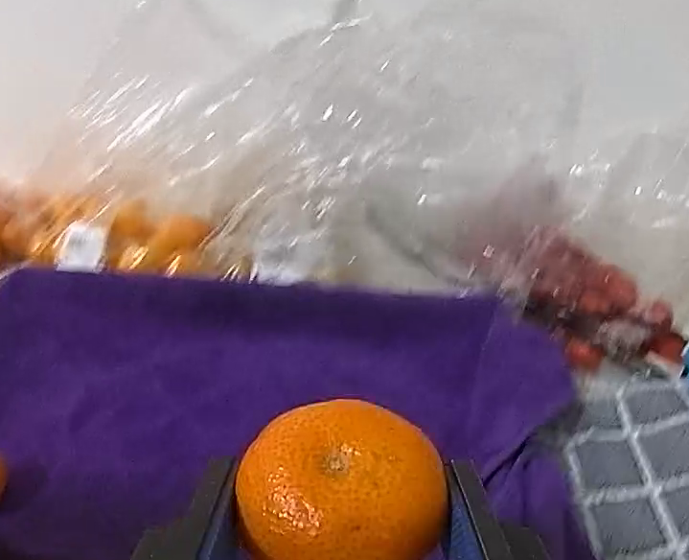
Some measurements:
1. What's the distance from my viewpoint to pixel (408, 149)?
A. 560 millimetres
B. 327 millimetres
B
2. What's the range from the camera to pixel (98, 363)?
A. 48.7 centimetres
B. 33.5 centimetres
B
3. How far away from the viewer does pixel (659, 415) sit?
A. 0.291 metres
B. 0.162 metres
A
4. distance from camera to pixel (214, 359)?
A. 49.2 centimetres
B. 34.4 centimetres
B
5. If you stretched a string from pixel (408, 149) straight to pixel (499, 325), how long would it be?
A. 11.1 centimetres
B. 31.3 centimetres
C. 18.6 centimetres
A
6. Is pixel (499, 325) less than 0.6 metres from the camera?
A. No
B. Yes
B
